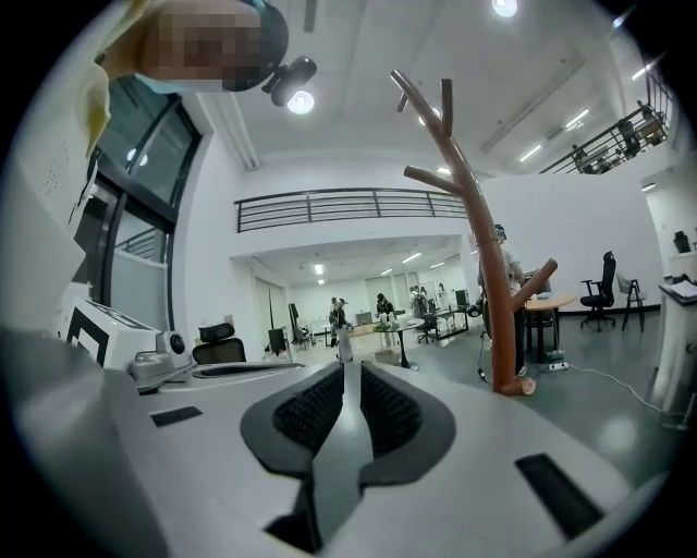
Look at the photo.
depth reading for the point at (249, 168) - 3.38 m
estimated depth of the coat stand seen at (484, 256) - 0.19 m
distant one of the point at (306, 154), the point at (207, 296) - The point at (306, 154)
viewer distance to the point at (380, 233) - 3.64 m
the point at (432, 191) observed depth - 4.23 m
